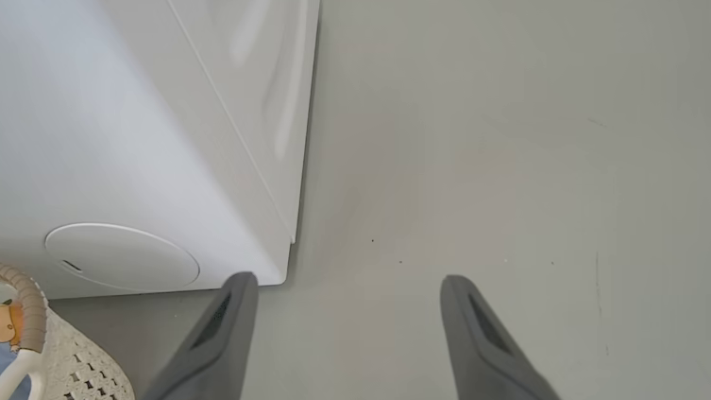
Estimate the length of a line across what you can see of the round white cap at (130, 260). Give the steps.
Physical size: about 10.7 cm
Endpoints: (46, 239), (198, 277)
Size in the image = sqrt((198 - 46)^2 + (277 - 239)^2) = 157 px
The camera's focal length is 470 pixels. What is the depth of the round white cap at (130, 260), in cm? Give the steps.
Distance = focal length * physical size / size in the image = 470 * 10.7 / 157 = 32.0 cm
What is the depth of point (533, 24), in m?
0.505
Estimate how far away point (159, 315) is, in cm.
40.2
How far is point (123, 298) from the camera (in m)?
0.418
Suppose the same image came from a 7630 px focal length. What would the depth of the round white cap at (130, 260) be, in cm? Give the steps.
Distance = focal length * physical size / size in the image = 7630 * 10.7 / 157 = 520.0 cm
